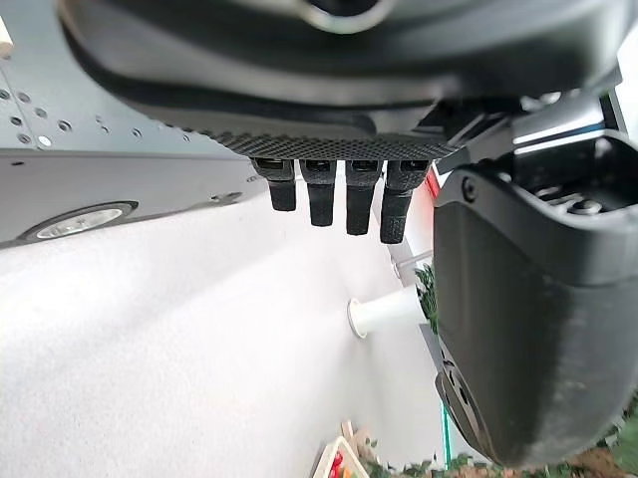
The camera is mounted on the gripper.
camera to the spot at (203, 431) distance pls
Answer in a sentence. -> From the lens, the spot at (203, 431) is about 76.9 centimeters away.
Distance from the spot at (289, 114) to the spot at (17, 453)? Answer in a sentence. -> In the real scene, the spot at (17, 453) and the spot at (289, 114) are separated by 71.9 centimeters, point to point.
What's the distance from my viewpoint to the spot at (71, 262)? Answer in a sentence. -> From the lens, the spot at (71, 262) is about 63.2 centimeters away.
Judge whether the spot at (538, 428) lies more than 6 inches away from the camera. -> nope
